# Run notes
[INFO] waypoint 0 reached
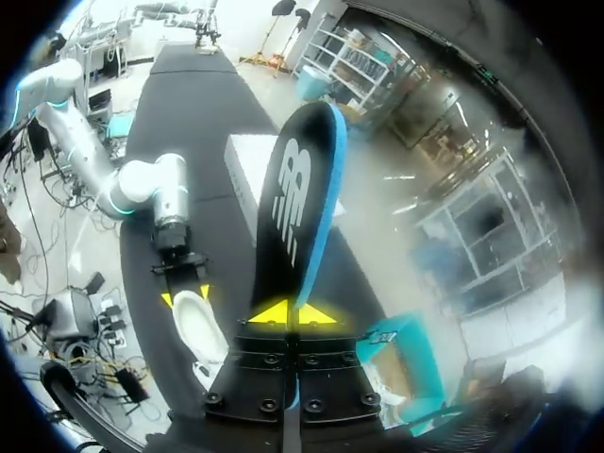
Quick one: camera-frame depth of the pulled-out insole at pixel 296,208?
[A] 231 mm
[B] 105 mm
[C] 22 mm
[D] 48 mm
[B]
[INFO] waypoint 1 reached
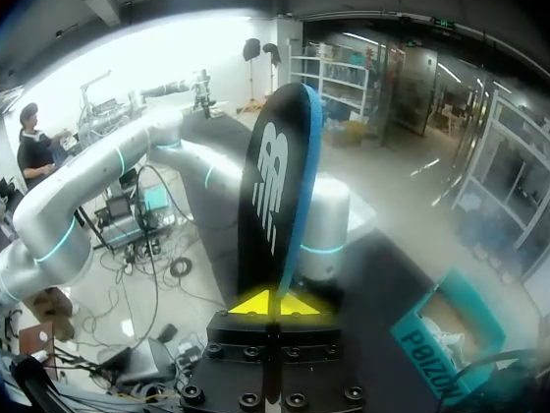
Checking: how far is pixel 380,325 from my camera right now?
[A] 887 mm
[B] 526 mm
[B]
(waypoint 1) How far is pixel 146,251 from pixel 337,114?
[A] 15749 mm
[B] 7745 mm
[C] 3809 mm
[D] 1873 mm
[C]
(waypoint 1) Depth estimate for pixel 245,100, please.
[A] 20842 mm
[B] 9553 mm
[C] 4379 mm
[C]
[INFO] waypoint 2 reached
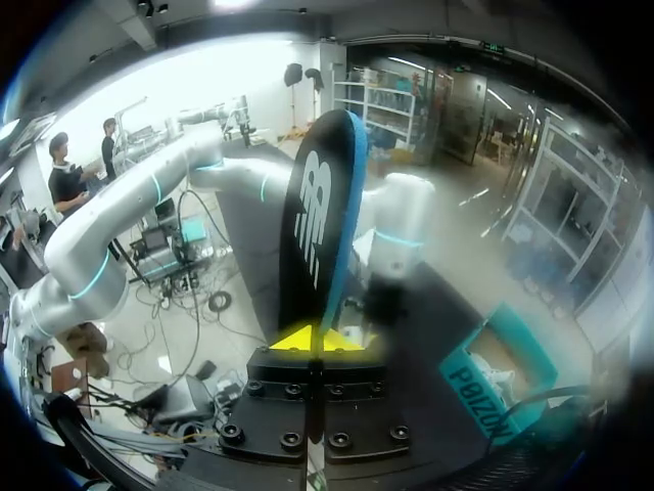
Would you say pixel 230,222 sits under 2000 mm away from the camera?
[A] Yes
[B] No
[A]
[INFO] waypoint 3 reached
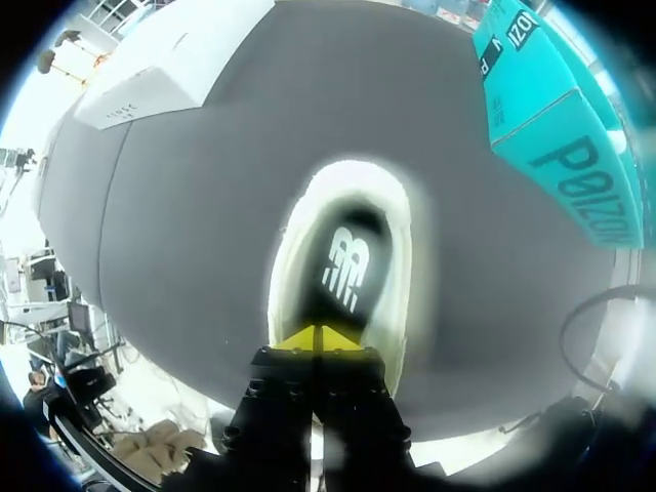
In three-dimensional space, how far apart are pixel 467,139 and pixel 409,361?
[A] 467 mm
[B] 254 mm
[B]
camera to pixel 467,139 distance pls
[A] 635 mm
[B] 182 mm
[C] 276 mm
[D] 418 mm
[B]
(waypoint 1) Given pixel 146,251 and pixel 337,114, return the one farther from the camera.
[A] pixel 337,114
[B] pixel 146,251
[A]
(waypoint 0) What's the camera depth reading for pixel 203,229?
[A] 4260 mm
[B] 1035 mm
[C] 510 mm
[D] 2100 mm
[C]
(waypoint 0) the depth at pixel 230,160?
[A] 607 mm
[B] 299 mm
[A]
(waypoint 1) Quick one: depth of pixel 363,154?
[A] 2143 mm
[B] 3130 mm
[B]
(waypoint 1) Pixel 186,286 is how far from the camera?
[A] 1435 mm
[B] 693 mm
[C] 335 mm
[A]
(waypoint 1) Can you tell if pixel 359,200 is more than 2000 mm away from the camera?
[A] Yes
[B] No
[B]
